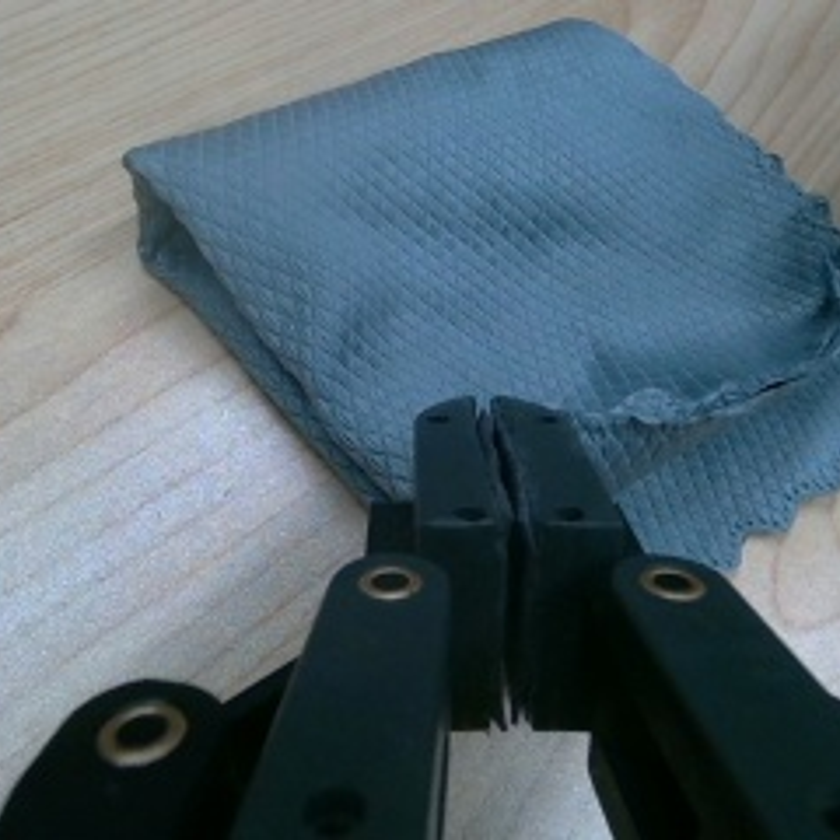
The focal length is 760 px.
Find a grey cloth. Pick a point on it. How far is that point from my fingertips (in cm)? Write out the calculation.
Where the fingertips would meet: pixel (479, 464), depth ~ 11.2 cm
Grey cloth: pixel (498, 222), depth ~ 13.3 cm
Forward = object depth - fingertip depth = 13.3 - 11.2 = 2.1 cm
Right of the fingertips ~ 0.5 cm
Down from the fingertips ~ -4.1 cm
Total distance = sqrt(forward**2 + right**2 + down**2) = sqrt(2.1**2 + 0.5**2 + (-4.1)**2) = 4.6 cm
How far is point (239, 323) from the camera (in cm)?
12.5
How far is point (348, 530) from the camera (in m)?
0.117
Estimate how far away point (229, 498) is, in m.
0.120
